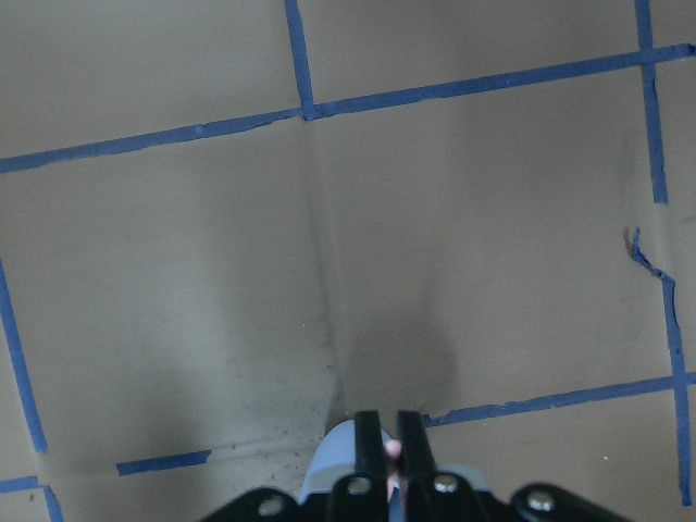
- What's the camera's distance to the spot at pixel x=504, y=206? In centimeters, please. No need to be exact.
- 36 cm
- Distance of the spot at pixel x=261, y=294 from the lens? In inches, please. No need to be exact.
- 15 in
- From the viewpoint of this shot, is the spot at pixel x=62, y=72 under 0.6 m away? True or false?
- true
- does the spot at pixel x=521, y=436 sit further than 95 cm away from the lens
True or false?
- false
